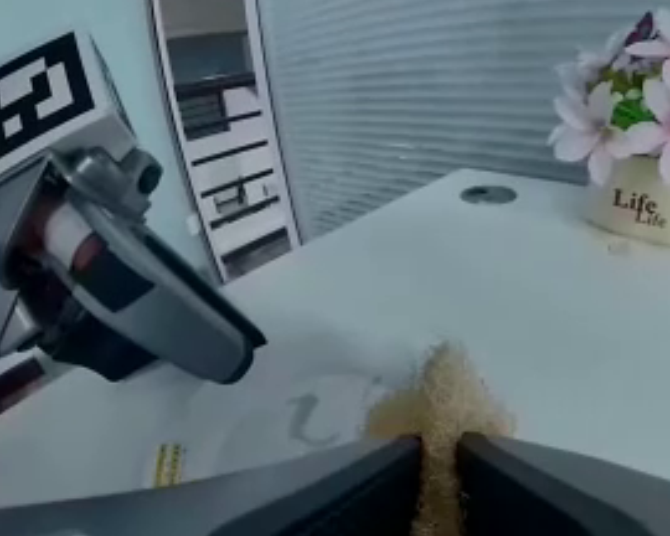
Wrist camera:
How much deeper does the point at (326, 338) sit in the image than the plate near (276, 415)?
About 4.9 centimeters
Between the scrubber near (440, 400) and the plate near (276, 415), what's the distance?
About 11.1 centimeters
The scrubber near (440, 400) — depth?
About 10.6 centimeters
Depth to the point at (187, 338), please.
About 16.6 centimeters
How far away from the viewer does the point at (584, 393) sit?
About 15.3 centimeters
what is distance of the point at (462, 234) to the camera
About 32.9 centimeters
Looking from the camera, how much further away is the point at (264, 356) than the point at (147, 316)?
About 7.8 centimeters
